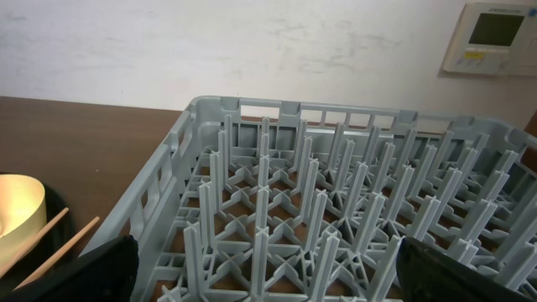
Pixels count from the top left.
Q1. Do we move right or left to line up with the yellow bowl at (15, 210)? Reply in plain English.
A1. For alignment with the yellow bowl at (15, 210), the direction of travel is left.

Q2. What's the range from the camera to the yellow bowl at (15, 210)? Reply in plain English.
A2. The yellow bowl at (15, 210) lies at roughly 30.4cm from the camera.

